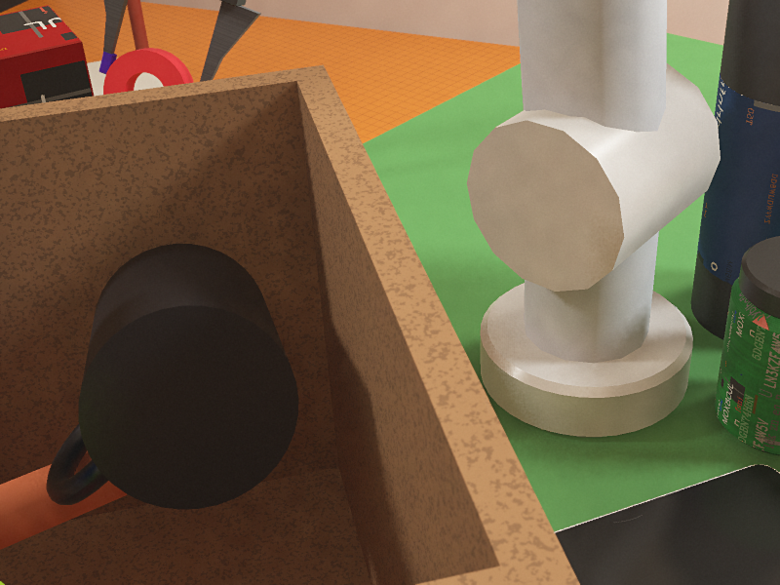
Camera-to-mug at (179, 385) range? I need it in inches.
14.4
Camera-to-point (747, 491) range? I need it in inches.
20.4
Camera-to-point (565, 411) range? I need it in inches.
22.0
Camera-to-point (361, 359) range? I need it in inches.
15.1
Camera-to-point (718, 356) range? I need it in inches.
24.6
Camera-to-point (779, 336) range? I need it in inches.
20.0
